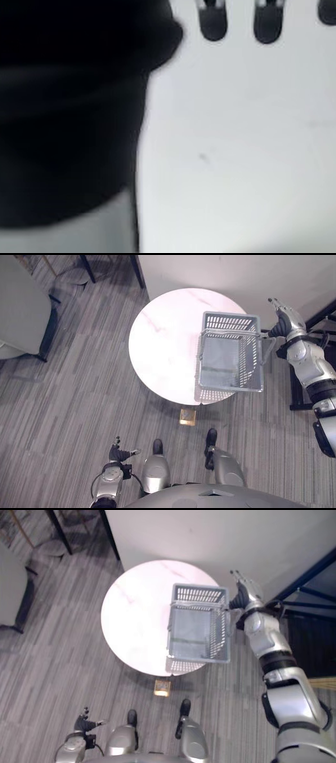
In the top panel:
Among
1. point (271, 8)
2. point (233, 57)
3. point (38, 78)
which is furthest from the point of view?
point (233, 57)

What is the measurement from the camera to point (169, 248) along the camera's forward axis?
1.888 feet

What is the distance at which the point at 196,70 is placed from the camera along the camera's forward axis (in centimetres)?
49.8

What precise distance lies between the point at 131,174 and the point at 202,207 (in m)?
0.483

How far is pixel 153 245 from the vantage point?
581 mm

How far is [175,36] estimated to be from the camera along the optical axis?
0.215 ft

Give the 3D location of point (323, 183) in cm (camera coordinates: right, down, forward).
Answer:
(20.2, 7.4, 49.5)

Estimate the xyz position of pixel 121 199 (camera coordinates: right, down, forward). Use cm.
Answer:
(-0.8, 1.3, 7.4)

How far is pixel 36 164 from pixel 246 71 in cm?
44.1

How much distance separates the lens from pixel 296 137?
488 millimetres

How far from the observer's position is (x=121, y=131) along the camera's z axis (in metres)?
0.067

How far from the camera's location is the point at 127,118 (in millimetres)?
66

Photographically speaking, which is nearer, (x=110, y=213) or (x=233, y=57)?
(x=110, y=213)

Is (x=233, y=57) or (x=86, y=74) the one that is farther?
(x=233, y=57)

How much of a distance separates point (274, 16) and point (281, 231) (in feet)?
1.362

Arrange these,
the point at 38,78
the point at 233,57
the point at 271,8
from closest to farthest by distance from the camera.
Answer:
the point at 38,78, the point at 271,8, the point at 233,57

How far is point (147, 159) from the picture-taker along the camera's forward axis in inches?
21.78

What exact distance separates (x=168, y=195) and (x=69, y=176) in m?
0.499

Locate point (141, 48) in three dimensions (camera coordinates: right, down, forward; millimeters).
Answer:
(-4, -12, 61)

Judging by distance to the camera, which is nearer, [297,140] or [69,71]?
[69,71]

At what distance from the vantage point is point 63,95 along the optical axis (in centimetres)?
5.9

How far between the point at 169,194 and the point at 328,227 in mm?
218

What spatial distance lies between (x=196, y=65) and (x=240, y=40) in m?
0.065
